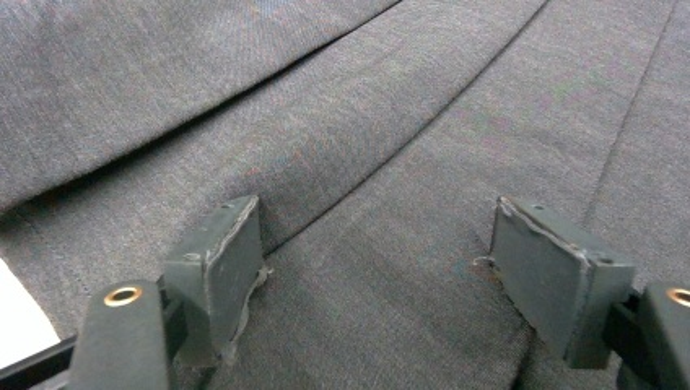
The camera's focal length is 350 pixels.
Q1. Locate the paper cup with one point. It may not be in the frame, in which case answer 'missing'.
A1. missing

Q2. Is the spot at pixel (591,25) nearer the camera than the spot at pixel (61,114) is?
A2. No

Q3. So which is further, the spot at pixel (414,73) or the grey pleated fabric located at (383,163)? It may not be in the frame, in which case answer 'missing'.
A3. Looks like the spot at pixel (414,73).

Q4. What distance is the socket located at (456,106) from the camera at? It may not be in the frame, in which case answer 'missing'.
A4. missing

